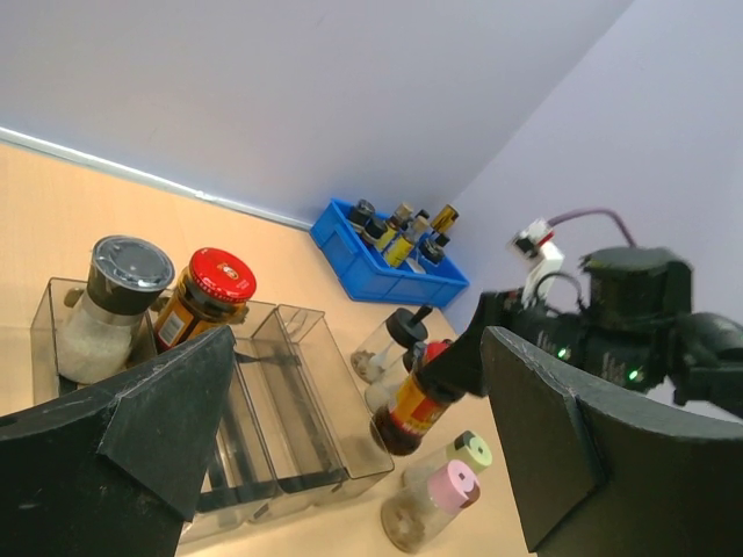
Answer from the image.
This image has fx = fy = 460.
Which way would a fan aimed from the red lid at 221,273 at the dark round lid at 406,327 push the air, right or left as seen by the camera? right
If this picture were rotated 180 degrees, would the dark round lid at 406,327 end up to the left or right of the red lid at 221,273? left
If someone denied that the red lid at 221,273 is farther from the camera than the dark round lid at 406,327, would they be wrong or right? right
